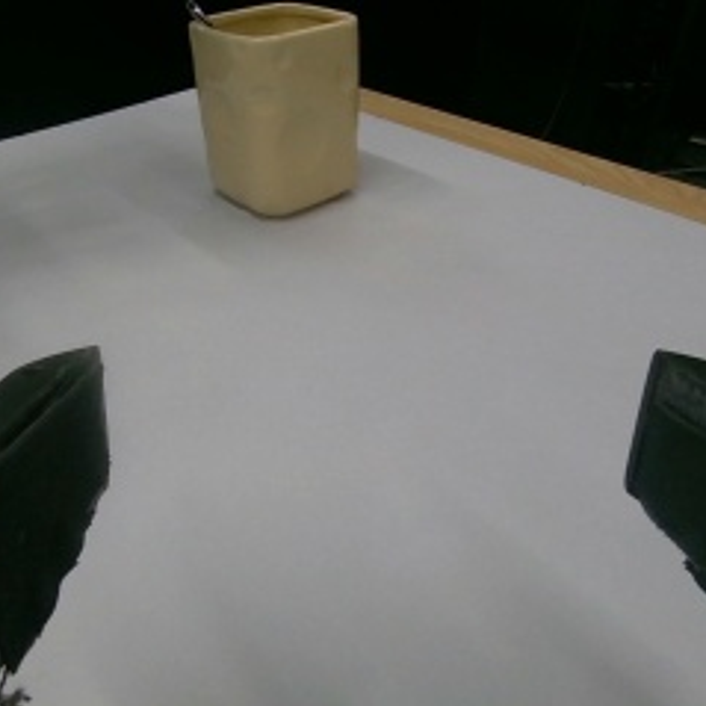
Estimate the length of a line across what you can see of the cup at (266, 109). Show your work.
Actual size ≈ 9.9 cm
Opposite edges: (199, 109), (358, 109)
Size in pixels = 358 − 199 = 159 px
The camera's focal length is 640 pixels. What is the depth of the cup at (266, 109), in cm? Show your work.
Distance = focal length × actual size ÷ size in pixels = 640 × 9.9 ÷ 159 = 39.8 cm
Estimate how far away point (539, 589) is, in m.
0.205
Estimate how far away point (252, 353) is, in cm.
30.9
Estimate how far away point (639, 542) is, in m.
0.217
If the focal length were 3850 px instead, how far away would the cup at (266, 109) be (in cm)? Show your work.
Distance = focal length × actual size ÷ size in pixels = 3850 × 9.9 ÷ 159 = 239.7 cm
